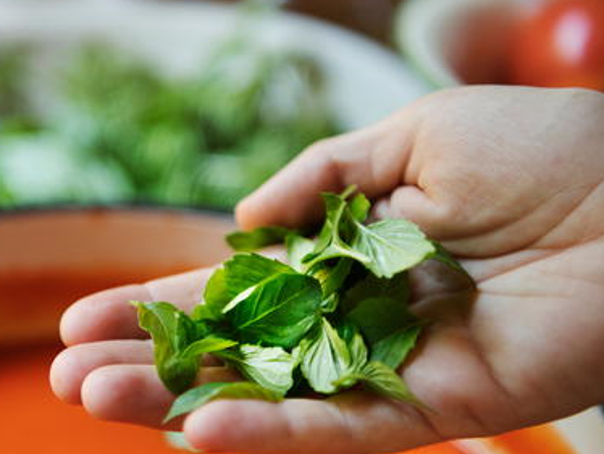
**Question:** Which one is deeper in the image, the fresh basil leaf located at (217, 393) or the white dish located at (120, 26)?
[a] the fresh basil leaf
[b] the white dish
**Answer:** [b]

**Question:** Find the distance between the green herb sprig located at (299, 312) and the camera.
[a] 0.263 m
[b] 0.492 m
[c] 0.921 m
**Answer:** [b]

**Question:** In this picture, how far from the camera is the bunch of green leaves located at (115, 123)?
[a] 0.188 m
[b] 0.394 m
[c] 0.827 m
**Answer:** [c]

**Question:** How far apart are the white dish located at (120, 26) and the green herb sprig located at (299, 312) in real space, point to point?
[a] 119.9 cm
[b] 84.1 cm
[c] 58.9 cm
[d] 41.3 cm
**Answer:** [d]

